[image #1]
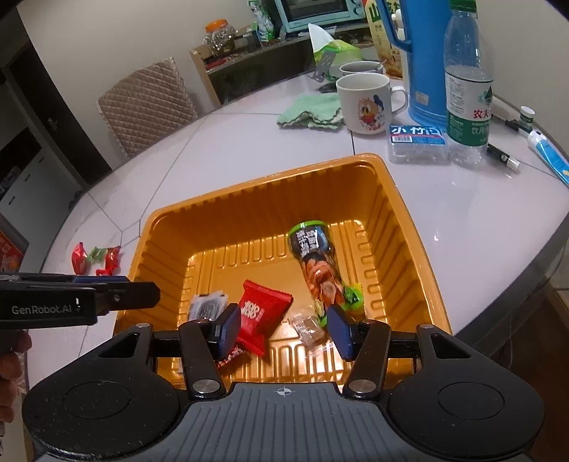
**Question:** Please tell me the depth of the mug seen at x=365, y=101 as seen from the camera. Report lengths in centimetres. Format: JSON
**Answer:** {"answer_cm": 33}

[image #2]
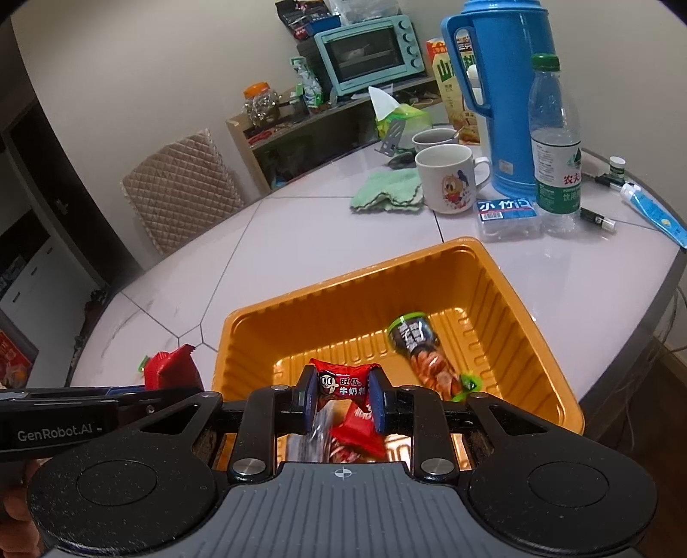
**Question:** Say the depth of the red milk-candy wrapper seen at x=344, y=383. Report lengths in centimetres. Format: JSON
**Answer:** {"answer_cm": 13}

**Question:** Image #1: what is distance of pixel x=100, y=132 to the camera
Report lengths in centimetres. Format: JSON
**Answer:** {"answer_cm": 116}

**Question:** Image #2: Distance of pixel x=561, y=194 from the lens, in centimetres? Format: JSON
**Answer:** {"answer_cm": 30}

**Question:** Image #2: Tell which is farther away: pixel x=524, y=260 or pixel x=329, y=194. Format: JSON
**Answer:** {"answer": "pixel x=329, y=194"}

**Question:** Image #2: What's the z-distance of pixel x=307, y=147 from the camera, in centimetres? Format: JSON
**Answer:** {"answer_cm": 144}

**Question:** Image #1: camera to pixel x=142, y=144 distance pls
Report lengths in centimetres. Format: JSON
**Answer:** {"answer_cm": 111}

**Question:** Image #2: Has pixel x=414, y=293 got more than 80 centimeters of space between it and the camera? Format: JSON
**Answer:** {"answer": false}

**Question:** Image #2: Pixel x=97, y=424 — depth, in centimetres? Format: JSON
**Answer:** {"answer_cm": 9}

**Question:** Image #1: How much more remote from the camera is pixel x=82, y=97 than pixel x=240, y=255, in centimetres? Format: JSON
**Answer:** {"answer_cm": 66}

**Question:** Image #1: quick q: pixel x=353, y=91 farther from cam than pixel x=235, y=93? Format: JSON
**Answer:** {"answer": false}

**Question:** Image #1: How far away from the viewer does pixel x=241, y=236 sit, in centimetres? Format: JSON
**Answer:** {"answer_cm": 31}

